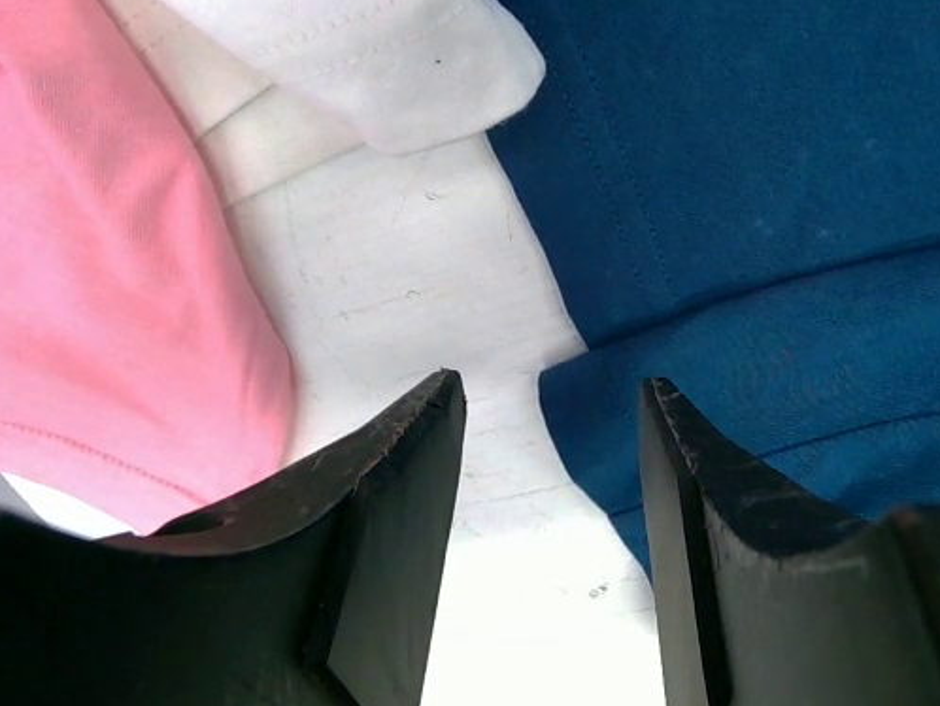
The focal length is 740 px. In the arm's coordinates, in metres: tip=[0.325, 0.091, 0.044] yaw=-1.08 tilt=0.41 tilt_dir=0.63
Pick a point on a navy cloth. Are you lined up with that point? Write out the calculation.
Navy cloth: at (846, 161)
Going straight down, the gripper lands at: (561, 317)
Offset right in the picture ≈ 0.061 m
Offset up in the picture ≈ 0.040 m
Picture right, in the arm's axes = (cos(yaw), sin(yaw)) = (cos(-1.08), sin(-1.08)) = (0.471, -0.882)
Picture up, in the arm's axes = (-sin(yaw), cos(yaw)) = (0.882, 0.471)
Move = offset right × picture right + offset up × picture up = 0.061 × (0.471, -0.882) + 0.040 × (0.882, 0.471) = (0.064, -0.035) m
Goal = tip + move = (0.325, 0.091) + (0.064, -0.035) = (0.389, 0.056) m
Distance to move = √(0.064² + (-0.035)²) = 0.073 m
Lined up (within 0.02 m)? 0.073 ≥ 0.02, so no
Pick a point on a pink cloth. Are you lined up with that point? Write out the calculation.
Pink cloth: at (138, 369)
Going straight down, the gripper lands at: (561, 317)
Offset right in the picture ≈ -0.109 m
Offset up in the picture ≈ -0.017 m
Picture right, in the arm's axes = (cos(yaw), sin(yaw)) = (cos(-1.08), sin(-1.08)) = (0.471, -0.882)
Picture up, in the arm's axes = (-sin(yaw), cos(yaw)) = (0.882, 0.471)
Move = offset right × picture right + offset up × picture up = -0.109 × (0.471, -0.882) + (-0.017) × (0.882, 0.471) = (-0.066, 0.088) m
Goal = tip + move = (0.325, 0.091) + (-0.066, 0.088) = (0.259, 0.179) m
Distance to move = √((-0.066)² + 0.088²) = 0.110 m
Lined up (within 0.02 m)? 0.110 ≥ 0.02, so no
